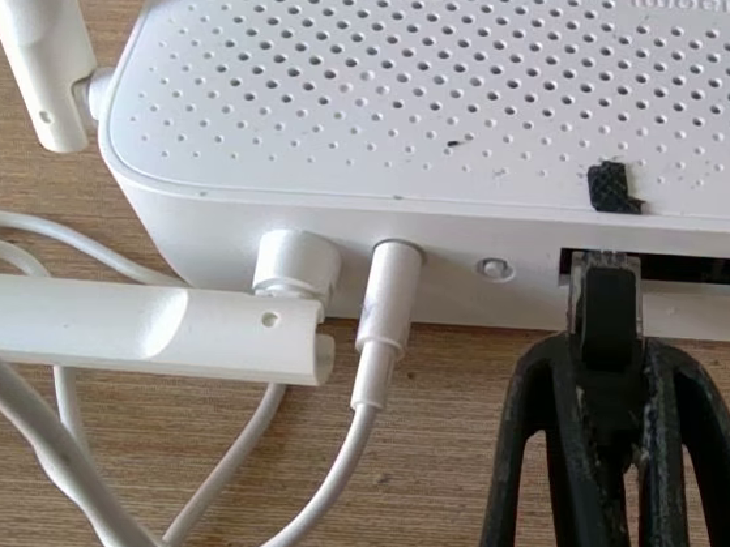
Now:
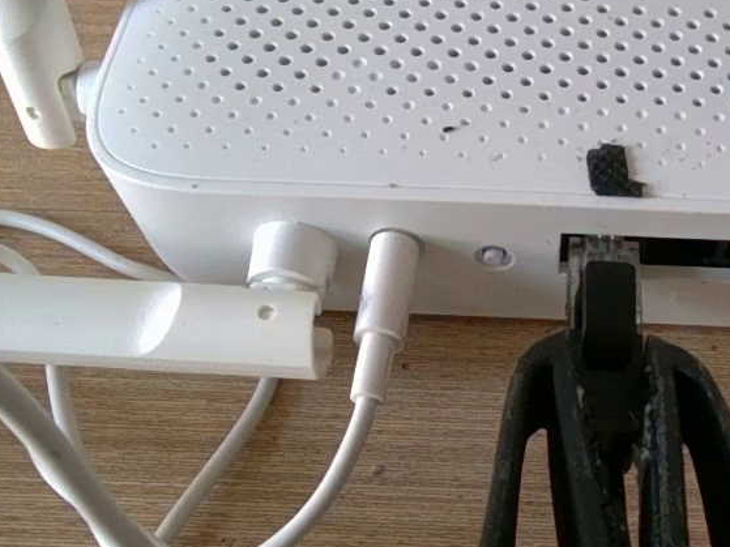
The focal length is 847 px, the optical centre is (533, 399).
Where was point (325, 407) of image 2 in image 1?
[332, 416]
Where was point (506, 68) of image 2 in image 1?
[510, 84]
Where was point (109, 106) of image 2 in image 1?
[121, 113]
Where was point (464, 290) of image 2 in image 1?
[468, 302]
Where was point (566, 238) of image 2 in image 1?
[567, 252]
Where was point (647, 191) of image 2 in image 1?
[646, 208]
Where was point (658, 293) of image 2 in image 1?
[657, 306]
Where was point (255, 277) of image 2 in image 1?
[260, 284]
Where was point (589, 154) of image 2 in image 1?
[590, 171]
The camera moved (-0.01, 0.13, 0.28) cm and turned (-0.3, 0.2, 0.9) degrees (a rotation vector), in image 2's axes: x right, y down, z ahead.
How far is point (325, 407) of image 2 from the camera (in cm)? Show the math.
Match in image 1: (332, 416)
Lens distortion: small
Corrected for the turn = (332, 416) rotated by (0.3, -0.2, -0.9) degrees = (329, 415)
Parallax in y = 415 - 407 = 8 px, too small to triangulate
Estimated depth ≈ 17.1 cm
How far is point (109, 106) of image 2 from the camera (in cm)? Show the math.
Match in image 1: (121, 113)
Lens distortion: small
Corrected for the turn = (121, 113) rotated by (0.3, -0.2, -0.9) degrees = (112, 114)
Parallax in y = 114 - 106 = 8 px, too small to triangulate
Estimated depth ≈ 15.1 cm
